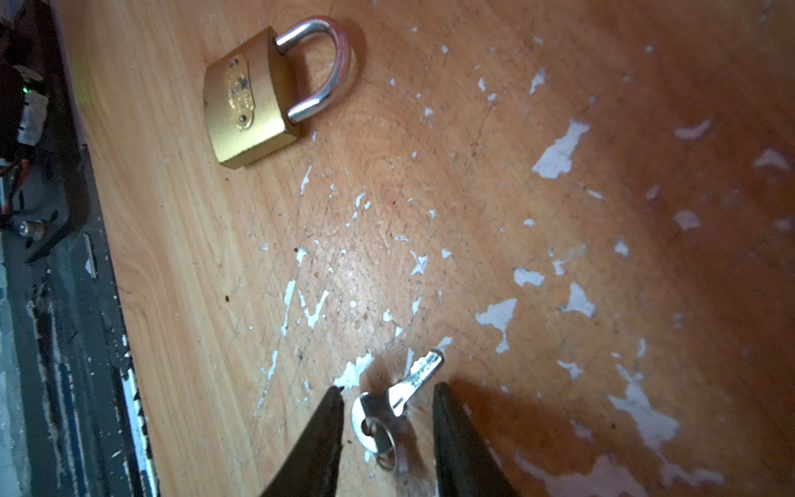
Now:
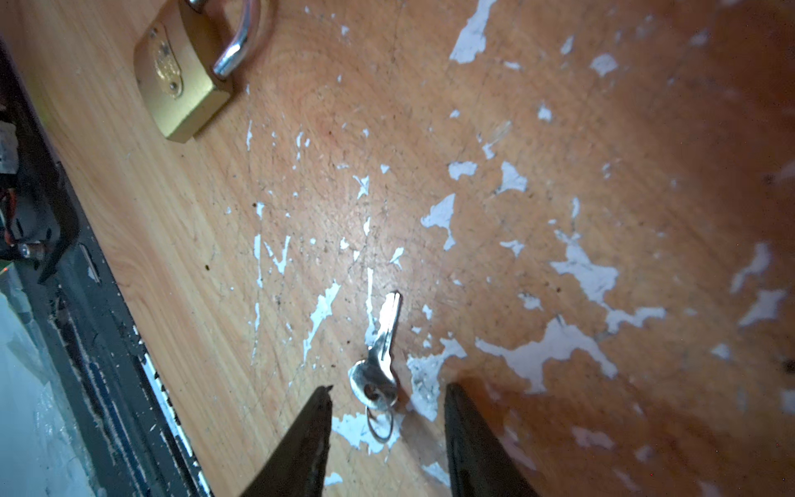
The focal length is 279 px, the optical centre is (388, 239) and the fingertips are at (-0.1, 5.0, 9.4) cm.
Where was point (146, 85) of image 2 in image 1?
[213, 108]
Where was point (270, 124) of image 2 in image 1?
[331, 175]
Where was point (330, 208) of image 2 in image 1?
[378, 276]
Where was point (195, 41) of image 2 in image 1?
[275, 83]
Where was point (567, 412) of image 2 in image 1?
out of view
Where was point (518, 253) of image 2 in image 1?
[576, 377]
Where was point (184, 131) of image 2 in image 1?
[240, 160]
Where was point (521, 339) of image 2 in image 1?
[566, 467]
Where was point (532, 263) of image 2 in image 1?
[589, 391]
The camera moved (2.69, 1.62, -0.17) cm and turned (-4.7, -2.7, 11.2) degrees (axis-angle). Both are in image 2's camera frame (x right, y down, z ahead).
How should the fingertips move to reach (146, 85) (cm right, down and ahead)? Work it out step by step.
In image 1: (213, 108)
Lens distortion: small
With the camera's turn undone = (213, 108) rotated by (4.7, 2.7, -11.2) degrees = (201, 120)
Disparity in x = 201 − 146 = 55 px
Pixels from centre = 201 − 388 = -187 px
Depth = (focal length × move right − pixels from centre × move ahead) / disparity = (279 × 2.69 − (-187) × (-0.17)) / 55 = (750.51 − 31.79) / 55 = 718.72 / 55 = 13.1 cm
Right of the camera ≈ -11.4 cm
Down from the camera ≈ -6.8 cm
Offset = (right, down, depth) − fingertips = (-11.4, -6.8, 13.1) − (-0.1, 5.0, 9.4) = (-11.3, -11.8, 3.7) cm
If I closed now, would that point be between the fingertips? no
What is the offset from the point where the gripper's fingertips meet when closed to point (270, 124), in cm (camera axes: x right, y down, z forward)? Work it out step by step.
In image 1: (331, 175)
Lens distortion: small
With the camera's turn undone = (331, 175) rotated by (4.7, 2.7, -11.2) degrees = (330, 163)
Disparity in x = 330 − 270 = 60 px
Pixels from centre = 330 − 388 = -58 px
Depth = (focal length × move right − pixels from centre × move ahead) / disparity = (279 × 2.69 − (-58) × (-0.17)) / 60 = (750.51 − 9.86) / 60 = 740.65 / 60 = 12.3 cm
Right of the camera ≈ -5.2 cm
Down from the camera ≈ -4.8 cm
Offset = (right, down, depth) − fingertips = (-5.2, -4.8, 12.3) − (-0.1, 5.0, 9.4) = (-5.1, -9.8, 2.9) cm
If I closed now, would that point be between the fingertips? no
